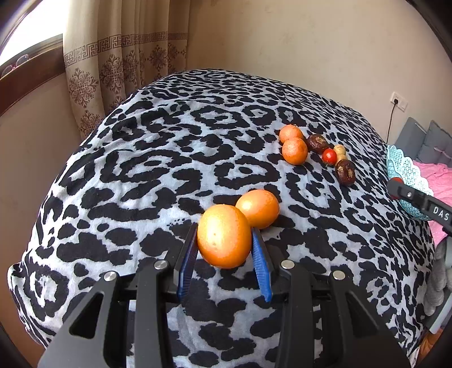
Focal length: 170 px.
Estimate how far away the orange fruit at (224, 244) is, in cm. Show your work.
Real span: about 4.2 cm
Endpoints: (224, 204), (224, 268)
Span in the image = 268 - 204 = 64 px
Depth = focal length * real span / span in the image = 170 * 4.2 / 64 = 11.2 cm
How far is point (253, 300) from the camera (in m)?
0.12
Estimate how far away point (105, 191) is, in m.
0.16
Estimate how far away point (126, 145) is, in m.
0.21
